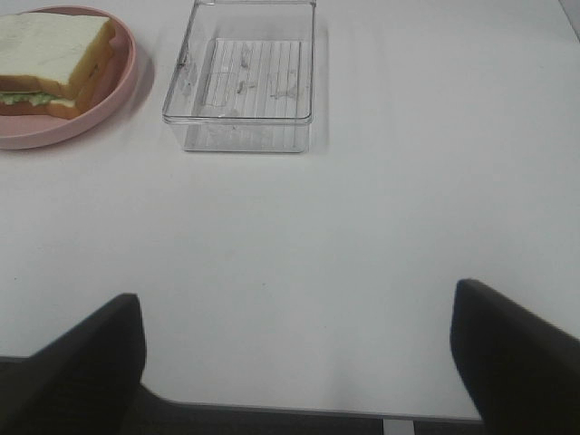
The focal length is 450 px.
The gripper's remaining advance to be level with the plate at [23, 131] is 34.5 cm.
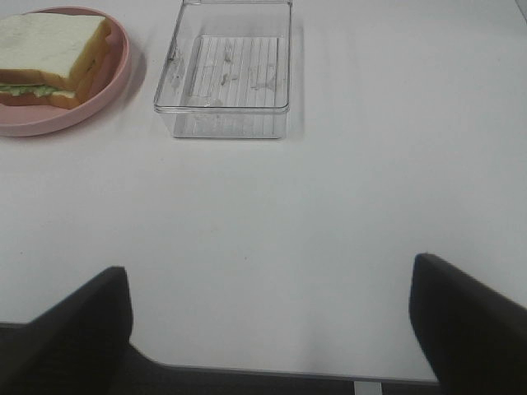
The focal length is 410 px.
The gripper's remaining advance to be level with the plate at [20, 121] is 34.7 cm.
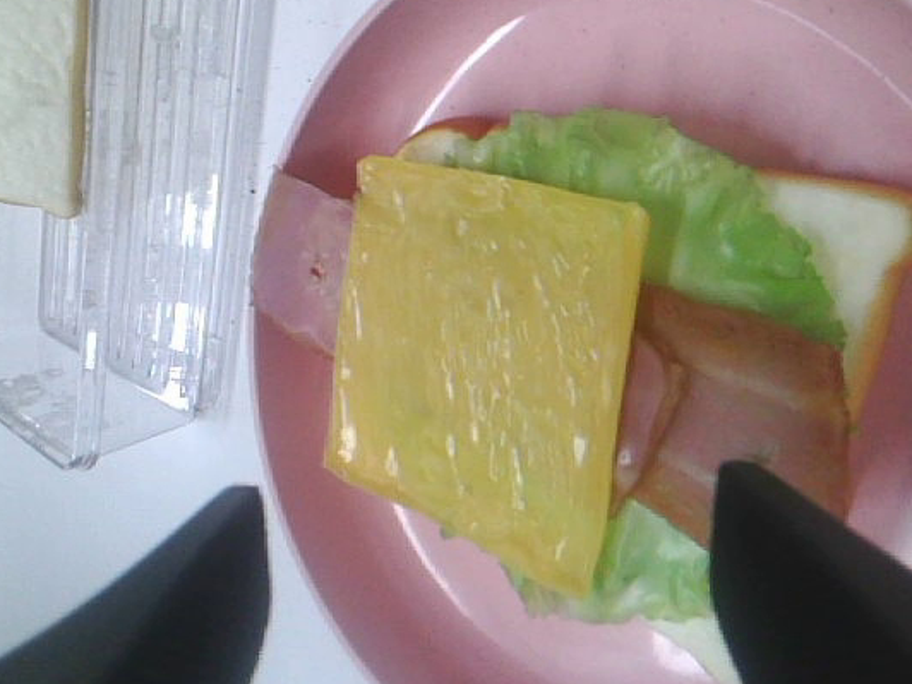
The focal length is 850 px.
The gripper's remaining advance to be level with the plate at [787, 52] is 8.2 cm.
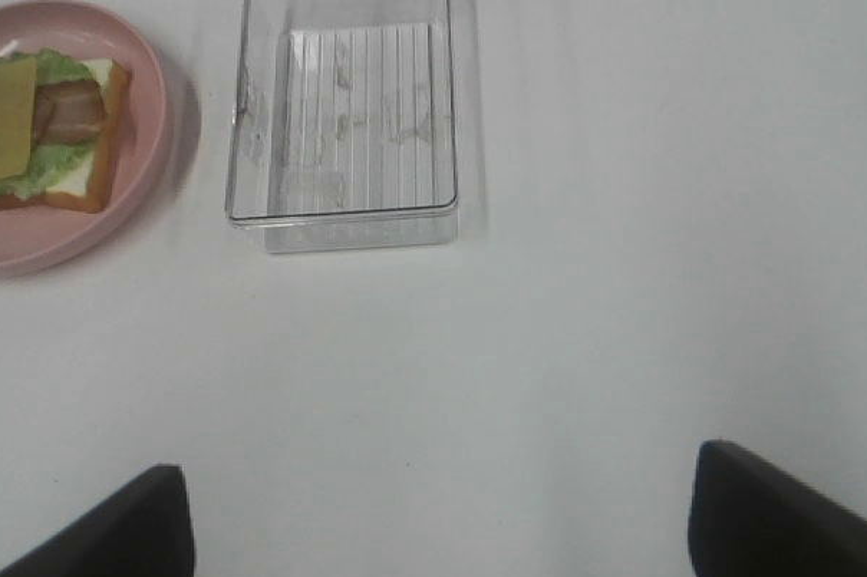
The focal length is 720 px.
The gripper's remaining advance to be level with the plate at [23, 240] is 34.7 cm.
